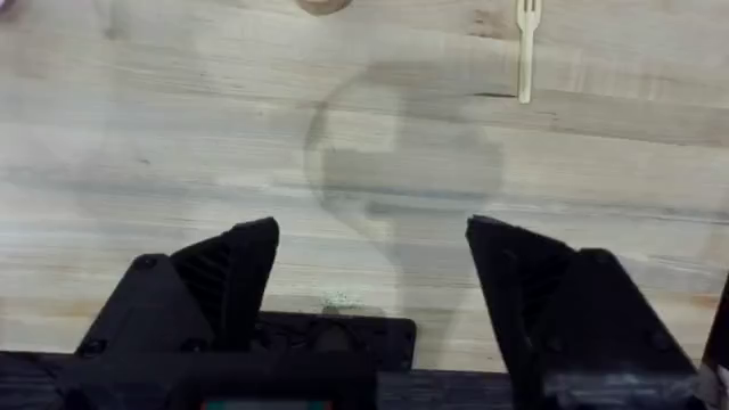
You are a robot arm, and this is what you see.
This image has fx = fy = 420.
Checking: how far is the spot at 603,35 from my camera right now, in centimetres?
45.0 centimetres

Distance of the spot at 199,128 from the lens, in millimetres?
441 millimetres

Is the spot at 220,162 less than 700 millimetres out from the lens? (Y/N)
Y

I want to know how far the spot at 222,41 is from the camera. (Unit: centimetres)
42.3 centimetres

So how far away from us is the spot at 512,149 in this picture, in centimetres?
47.2 centimetres

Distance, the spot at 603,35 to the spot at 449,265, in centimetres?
30.5 centimetres

